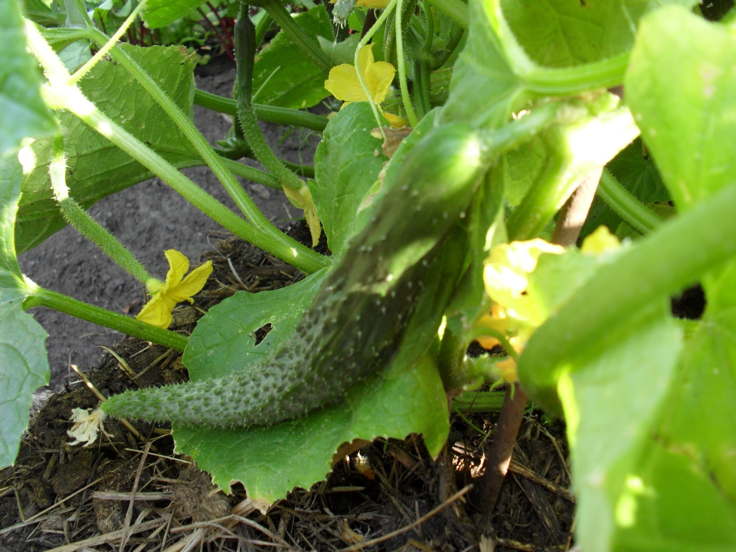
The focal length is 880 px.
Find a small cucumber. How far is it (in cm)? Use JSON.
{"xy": [349, 294], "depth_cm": 25.1}
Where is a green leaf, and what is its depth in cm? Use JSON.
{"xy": [319, 436], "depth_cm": 28.0}
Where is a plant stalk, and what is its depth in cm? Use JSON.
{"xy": [105, 317], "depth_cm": 33.1}
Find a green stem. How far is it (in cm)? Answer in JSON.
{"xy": [208, 156], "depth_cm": 36.0}
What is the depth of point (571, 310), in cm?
20.1
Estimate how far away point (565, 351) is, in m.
0.21
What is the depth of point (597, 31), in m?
0.26
